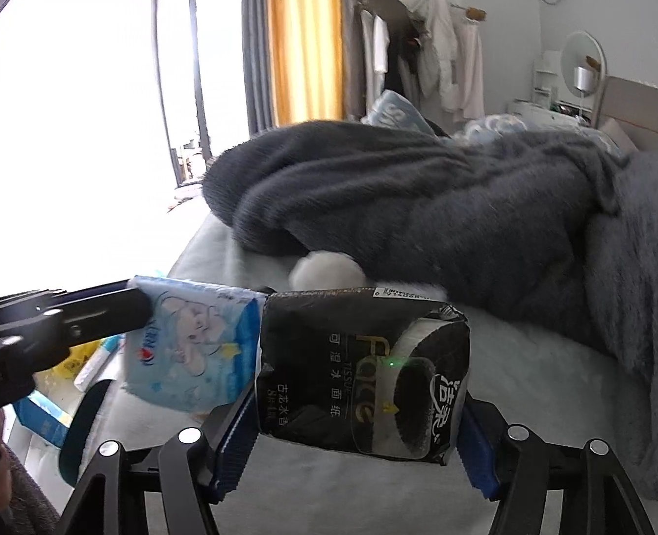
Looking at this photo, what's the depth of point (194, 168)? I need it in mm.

2290 mm.

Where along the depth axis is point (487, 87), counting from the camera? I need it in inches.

69.8 in.

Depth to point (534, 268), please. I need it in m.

0.227 m.

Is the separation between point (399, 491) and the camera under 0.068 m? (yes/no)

No.

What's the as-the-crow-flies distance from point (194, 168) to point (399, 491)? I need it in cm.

264.5 cm.

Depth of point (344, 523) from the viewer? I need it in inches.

4.8 in.

